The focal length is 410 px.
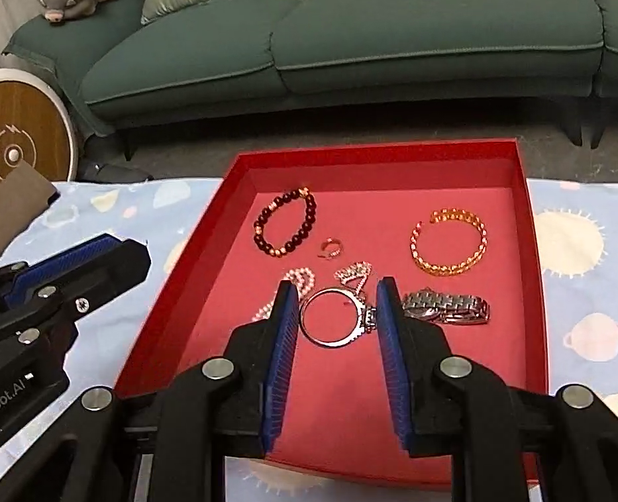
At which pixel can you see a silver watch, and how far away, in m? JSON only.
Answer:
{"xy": [446, 308], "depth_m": 0.241}

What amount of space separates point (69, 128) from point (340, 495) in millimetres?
1324

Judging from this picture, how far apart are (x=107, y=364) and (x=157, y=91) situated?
0.862m

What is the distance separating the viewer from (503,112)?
3.128 feet

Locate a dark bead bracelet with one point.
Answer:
[287,222]

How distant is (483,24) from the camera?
613 mm

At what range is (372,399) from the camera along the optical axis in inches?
9.14

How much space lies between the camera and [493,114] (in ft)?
3.167

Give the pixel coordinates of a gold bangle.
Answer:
[449, 242]

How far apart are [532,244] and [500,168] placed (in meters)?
0.098

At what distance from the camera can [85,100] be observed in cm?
109.7

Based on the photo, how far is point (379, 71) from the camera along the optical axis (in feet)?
2.418

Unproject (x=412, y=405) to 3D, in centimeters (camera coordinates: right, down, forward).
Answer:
(2.0, 3.1, 7.6)

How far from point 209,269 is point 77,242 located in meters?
0.219

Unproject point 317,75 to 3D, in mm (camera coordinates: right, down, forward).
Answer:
(15, -365, 796)

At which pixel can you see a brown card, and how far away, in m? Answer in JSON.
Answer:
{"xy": [4, 212], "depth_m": 0.499}

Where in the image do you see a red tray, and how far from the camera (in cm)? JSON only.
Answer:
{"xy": [478, 373], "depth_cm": 7.8}

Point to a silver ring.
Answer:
[335, 318]

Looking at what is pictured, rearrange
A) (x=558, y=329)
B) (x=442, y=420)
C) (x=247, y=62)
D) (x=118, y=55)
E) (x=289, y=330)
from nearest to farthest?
(x=442, y=420) → (x=289, y=330) → (x=558, y=329) → (x=247, y=62) → (x=118, y=55)

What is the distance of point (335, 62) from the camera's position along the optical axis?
75.6cm

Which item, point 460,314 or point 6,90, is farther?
point 6,90

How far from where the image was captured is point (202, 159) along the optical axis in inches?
47.90

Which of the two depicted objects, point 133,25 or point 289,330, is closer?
point 289,330
